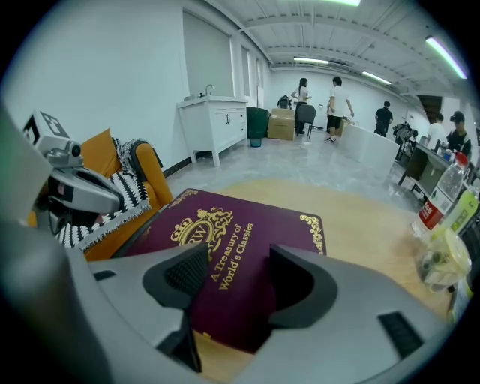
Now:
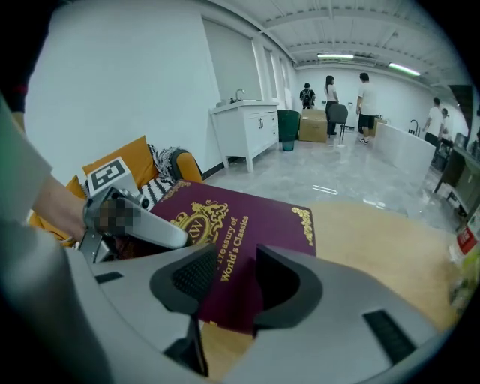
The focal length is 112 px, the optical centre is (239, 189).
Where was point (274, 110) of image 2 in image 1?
[242, 107]
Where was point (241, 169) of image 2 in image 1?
[208, 163]
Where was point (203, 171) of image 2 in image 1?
[169, 165]
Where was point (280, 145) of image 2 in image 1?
[248, 141]
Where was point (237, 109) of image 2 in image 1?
[203, 104]
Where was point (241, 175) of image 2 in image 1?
[208, 169]
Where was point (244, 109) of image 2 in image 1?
[211, 104]
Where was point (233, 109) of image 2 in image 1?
[200, 104]
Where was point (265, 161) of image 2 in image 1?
[232, 156]
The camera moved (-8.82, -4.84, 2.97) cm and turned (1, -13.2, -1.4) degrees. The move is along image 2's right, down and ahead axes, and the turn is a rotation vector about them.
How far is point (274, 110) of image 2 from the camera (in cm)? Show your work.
Same point in image 1: (242, 107)
Lens distortion: too large to triangulate
Depth: about 146.1 cm
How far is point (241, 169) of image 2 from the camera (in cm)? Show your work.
Same point in image 1: (208, 163)
Lens distortion: small
With the camera's turn undone = (208, 163) rotated by (-1, 13.2, 1.4) degrees = (235, 166)
Disparity in x = 235 - 241 = -6 px, too small to triangulate
Depth: about 149.4 cm
